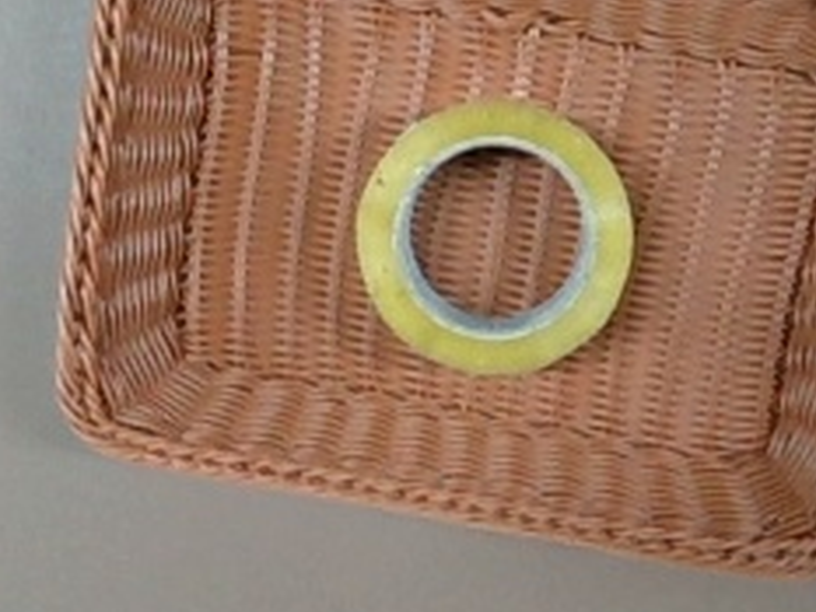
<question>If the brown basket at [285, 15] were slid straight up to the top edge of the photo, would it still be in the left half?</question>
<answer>yes</answer>
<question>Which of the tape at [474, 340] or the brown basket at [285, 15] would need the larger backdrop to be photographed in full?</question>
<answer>the brown basket</answer>
